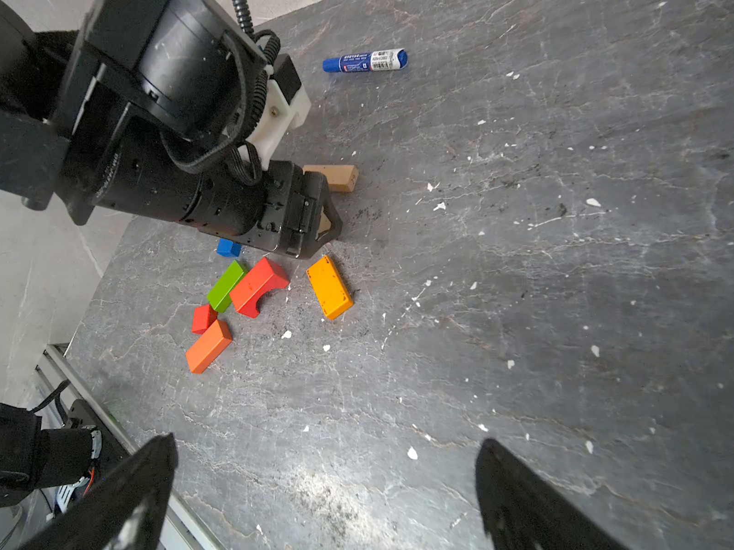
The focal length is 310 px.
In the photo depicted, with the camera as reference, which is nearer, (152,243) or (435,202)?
(435,202)

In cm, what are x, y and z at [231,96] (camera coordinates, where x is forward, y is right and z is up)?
(14.6, -6.8, 8.4)

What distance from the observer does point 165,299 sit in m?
0.431

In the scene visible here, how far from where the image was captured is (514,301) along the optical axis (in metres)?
0.255

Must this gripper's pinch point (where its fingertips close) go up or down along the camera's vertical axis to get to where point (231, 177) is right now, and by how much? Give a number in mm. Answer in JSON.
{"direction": "up", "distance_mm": 115}

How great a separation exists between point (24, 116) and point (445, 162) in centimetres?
30.6

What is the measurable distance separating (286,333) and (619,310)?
275 millimetres

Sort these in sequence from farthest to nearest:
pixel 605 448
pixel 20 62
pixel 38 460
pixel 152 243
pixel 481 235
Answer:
pixel 152 243 → pixel 38 460 → pixel 481 235 → pixel 605 448 → pixel 20 62

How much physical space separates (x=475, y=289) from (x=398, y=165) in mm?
154

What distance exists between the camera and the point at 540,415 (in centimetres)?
22.5

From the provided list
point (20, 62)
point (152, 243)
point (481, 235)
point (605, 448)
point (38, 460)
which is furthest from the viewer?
point (152, 243)

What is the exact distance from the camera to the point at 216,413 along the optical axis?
325mm

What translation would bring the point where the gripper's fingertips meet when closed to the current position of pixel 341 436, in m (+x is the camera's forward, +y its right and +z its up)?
(0.174, -0.010, -0.082)

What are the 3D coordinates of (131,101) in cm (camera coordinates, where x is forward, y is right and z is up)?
(12.5, -10.6, 7.4)

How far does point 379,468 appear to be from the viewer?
24.9 centimetres

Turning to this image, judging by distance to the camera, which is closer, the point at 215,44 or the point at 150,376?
the point at 215,44

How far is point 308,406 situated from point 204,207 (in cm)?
19.4

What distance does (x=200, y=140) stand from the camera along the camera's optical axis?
0.488ft

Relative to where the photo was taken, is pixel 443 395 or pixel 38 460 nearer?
pixel 443 395

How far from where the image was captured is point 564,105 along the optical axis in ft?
0.964

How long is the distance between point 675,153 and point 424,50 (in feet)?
0.868

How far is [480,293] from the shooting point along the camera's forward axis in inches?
10.48

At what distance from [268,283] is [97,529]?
282 millimetres

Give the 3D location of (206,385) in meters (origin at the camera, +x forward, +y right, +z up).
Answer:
(0.345, -0.193, -0.124)

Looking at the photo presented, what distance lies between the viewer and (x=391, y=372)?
271 millimetres

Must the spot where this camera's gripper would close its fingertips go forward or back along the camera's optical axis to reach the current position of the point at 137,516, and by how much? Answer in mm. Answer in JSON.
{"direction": "back", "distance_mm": 26}

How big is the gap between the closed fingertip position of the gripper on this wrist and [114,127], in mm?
162
